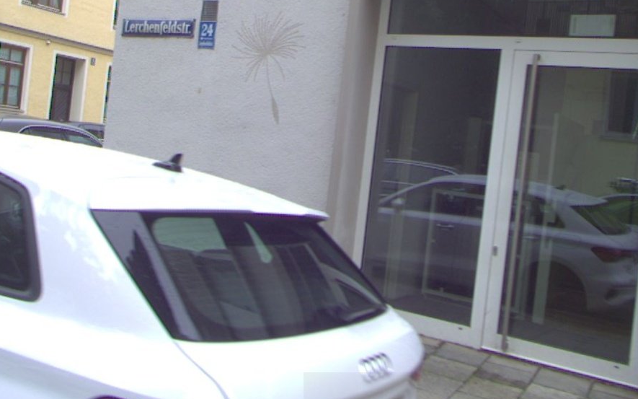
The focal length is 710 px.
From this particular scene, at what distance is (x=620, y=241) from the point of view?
7.77 m

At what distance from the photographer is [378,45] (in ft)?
19.4

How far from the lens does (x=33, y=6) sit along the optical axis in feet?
72.4

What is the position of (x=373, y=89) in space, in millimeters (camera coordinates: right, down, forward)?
(455, -899, 5965)

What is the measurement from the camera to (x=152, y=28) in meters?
6.79

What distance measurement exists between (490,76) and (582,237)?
233 cm

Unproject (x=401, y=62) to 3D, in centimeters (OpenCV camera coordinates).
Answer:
(75, -121, 651)

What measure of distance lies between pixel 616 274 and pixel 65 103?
21.0 metres

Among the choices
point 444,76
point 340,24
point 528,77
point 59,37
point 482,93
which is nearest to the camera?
point 528,77

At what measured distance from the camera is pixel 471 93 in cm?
842

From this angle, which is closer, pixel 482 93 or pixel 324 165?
pixel 324 165

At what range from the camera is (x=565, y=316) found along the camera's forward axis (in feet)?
22.2

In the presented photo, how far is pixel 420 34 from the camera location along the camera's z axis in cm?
579

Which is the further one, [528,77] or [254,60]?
[254,60]

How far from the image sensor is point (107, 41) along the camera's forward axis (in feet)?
82.2

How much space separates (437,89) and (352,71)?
2.01 metres

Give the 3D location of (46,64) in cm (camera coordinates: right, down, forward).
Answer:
(-905, -431, 2286)

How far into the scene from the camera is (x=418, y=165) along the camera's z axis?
23.8ft

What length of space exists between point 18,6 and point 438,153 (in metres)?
18.4

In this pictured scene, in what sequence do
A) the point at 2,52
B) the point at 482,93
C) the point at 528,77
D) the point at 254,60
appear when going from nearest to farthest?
the point at 528,77, the point at 254,60, the point at 482,93, the point at 2,52

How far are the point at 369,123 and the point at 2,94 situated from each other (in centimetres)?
1919

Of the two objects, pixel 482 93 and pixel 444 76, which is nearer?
pixel 444 76

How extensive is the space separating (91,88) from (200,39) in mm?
19672
